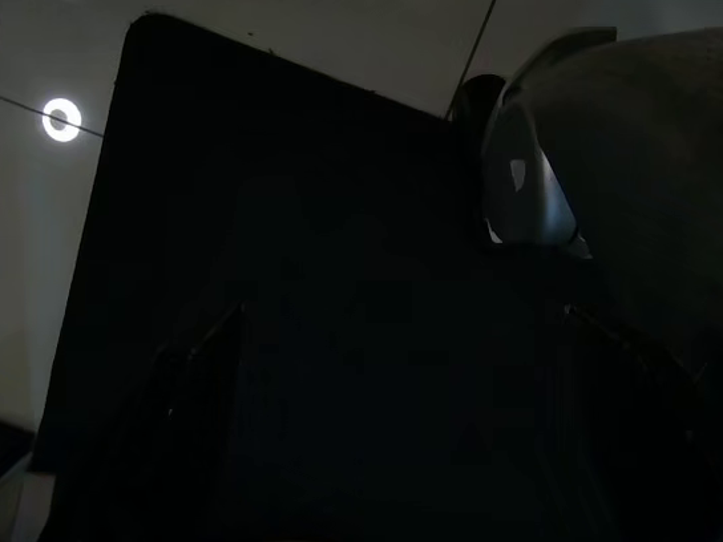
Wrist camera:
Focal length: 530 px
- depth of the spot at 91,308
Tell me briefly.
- Approximately 62.2 centimeters.
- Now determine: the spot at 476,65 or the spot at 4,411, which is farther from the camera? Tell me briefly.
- The spot at 4,411 is further away.
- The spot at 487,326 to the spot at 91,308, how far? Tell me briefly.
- About 45.5 centimeters apart.
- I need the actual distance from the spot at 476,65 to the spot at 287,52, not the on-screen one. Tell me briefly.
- About 19.7 centimeters, straight-line.
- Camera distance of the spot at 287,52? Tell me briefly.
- Depth: 55.0 centimeters.
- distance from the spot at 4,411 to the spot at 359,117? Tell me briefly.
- Straight line: 58.3 centimeters.
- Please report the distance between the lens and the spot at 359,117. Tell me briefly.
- Estimated at 55.5 centimeters.
